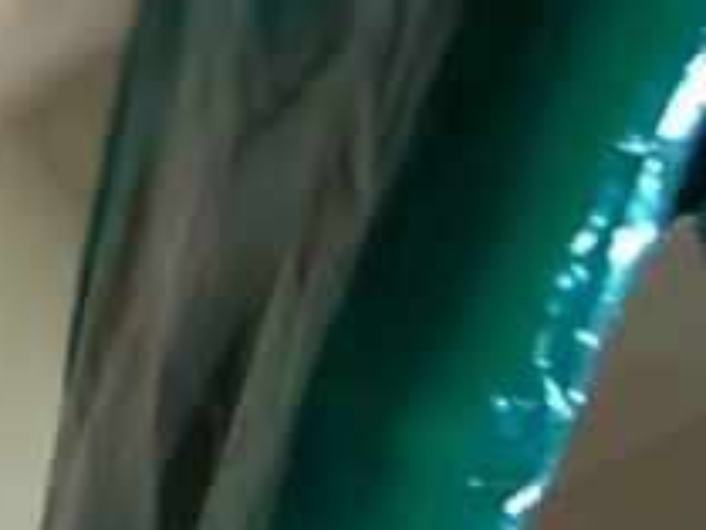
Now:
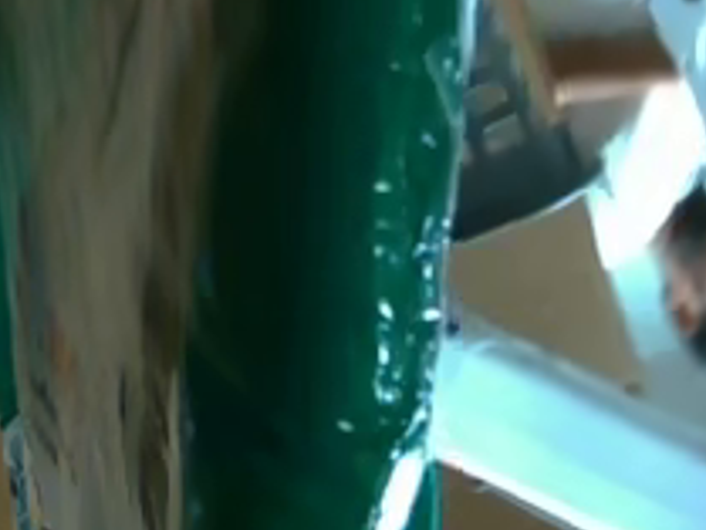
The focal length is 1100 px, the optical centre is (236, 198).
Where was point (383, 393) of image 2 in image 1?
on the gripper
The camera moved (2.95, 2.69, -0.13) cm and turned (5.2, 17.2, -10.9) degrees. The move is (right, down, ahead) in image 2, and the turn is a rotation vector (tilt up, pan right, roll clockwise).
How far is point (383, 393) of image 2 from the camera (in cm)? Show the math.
Same point in image 1: it moves with the camera, so can't triangulate
Estimated depth: about 6.1 cm
